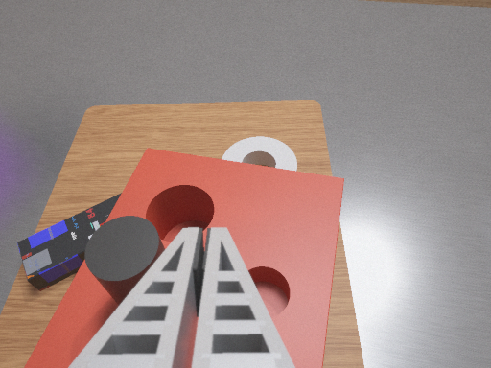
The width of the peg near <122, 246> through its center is 3.4 cm.
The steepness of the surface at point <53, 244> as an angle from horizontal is 0 degrees.
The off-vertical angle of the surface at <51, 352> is 90 degrees.
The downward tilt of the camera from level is 51 degrees.
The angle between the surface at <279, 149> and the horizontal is 0 degrees.
